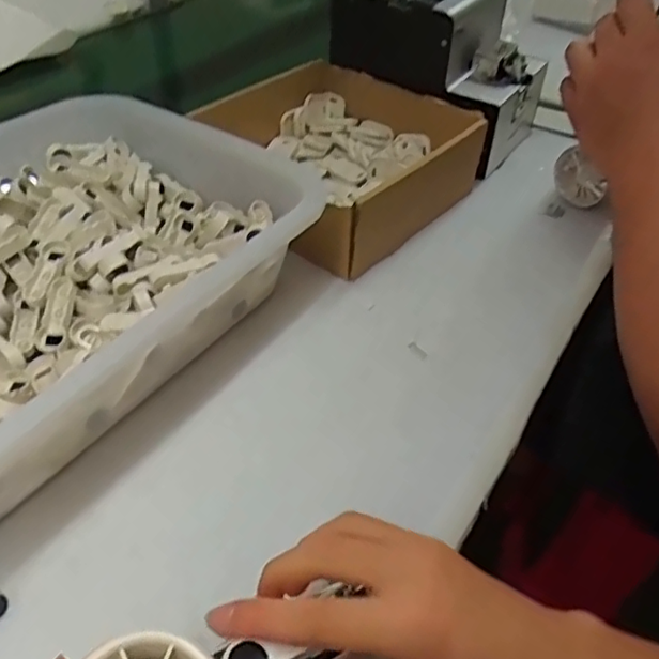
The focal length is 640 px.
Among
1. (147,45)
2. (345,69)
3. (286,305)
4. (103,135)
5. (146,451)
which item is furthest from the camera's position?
(147,45)

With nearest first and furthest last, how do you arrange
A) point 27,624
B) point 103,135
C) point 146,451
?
1. point 27,624
2. point 146,451
3. point 103,135

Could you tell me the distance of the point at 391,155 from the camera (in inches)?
22.91

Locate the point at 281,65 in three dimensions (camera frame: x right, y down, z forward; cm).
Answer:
(-8.9, -49.4, 119.7)

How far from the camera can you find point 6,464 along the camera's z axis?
326mm

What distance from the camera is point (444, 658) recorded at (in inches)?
9.49

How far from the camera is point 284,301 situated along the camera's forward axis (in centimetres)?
49.0

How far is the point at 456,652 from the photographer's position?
243 millimetres

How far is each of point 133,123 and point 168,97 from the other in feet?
1.78

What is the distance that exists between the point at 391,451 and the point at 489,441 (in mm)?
62

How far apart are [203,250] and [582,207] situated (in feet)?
1.14

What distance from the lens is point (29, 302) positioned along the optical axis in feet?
1.35

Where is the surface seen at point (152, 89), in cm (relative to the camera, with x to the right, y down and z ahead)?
(-27.2, -37.0, 98.4)

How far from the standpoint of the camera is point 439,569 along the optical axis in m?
0.27

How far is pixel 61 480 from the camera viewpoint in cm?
37.3

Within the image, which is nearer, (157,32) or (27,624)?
(27,624)

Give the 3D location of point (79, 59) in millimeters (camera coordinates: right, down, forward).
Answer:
(-350, -379, 897)

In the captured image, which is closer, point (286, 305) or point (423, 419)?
point (423, 419)

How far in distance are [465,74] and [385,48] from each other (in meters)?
0.08

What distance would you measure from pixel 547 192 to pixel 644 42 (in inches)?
6.56

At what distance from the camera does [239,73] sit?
123.0cm

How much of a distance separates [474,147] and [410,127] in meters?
0.09
